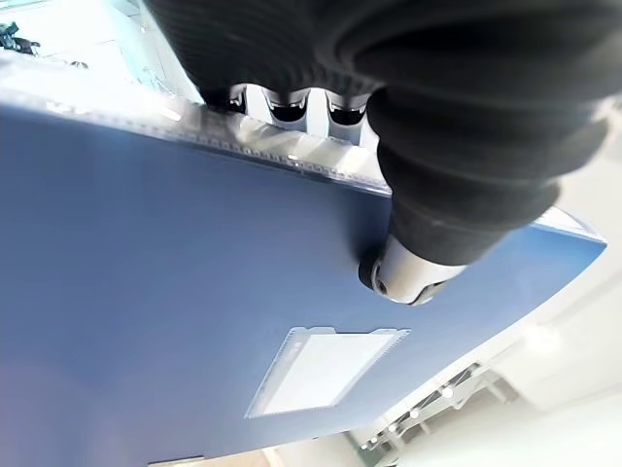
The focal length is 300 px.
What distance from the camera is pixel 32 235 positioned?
0.08 meters

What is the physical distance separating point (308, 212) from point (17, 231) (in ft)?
0.25

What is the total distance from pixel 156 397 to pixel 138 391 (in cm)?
1.1

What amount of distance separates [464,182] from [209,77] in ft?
0.22

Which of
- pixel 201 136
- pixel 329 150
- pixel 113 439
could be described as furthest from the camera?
pixel 113 439

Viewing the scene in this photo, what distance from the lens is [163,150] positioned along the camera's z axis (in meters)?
0.07

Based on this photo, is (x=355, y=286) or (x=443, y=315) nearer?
(x=355, y=286)

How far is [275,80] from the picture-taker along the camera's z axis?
7.6cm

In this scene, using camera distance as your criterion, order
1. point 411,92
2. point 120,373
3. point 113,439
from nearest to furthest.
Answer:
1. point 411,92
2. point 120,373
3. point 113,439

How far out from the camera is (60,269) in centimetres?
8.9

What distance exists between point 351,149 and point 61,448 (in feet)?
0.68

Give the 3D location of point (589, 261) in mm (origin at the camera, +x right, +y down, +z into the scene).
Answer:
(160, 7, 181)

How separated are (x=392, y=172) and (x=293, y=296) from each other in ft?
0.23

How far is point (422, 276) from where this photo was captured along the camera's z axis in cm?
9.6

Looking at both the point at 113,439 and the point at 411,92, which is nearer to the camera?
the point at 411,92

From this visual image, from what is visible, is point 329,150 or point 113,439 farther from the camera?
point 113,439

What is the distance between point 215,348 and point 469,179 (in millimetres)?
120

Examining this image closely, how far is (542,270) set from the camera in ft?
0.57

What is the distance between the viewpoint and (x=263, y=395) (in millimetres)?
181

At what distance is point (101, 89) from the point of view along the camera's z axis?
0.07 meters

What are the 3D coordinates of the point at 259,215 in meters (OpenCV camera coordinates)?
(-0.018, -0.011, 0.095)

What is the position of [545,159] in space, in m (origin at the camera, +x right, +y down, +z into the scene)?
(0.038, -0.015, 0.052)

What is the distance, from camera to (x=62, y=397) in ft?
0.42
